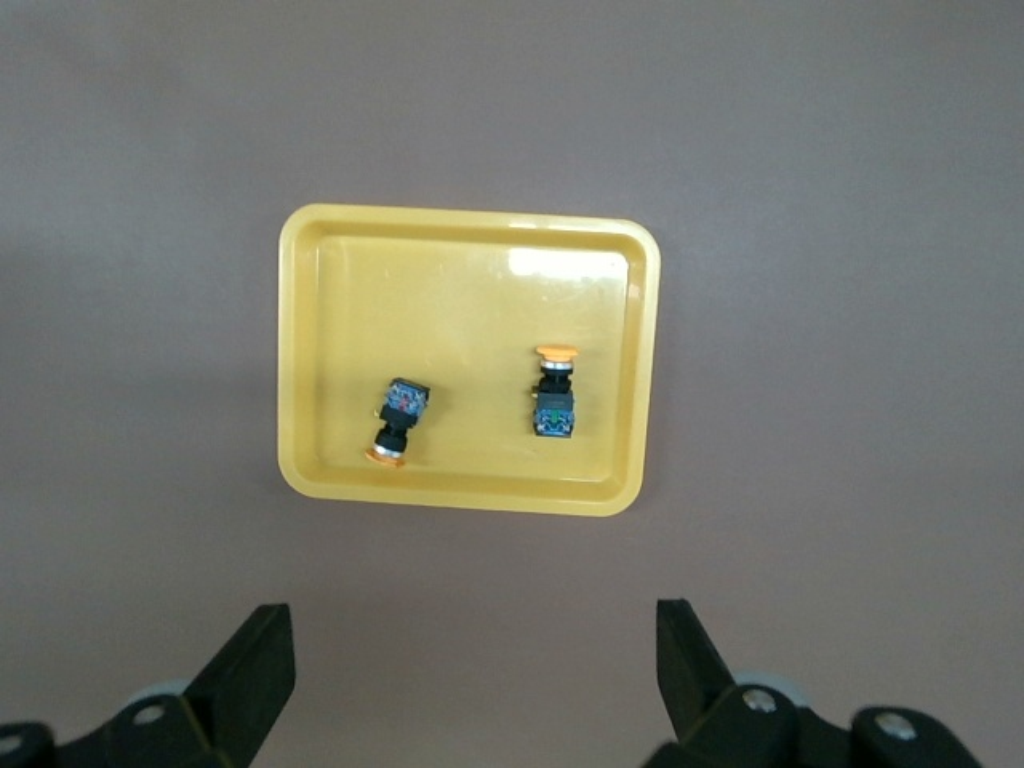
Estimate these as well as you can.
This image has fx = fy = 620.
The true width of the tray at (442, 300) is 33.1cm.
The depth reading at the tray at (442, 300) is 56.7cm.
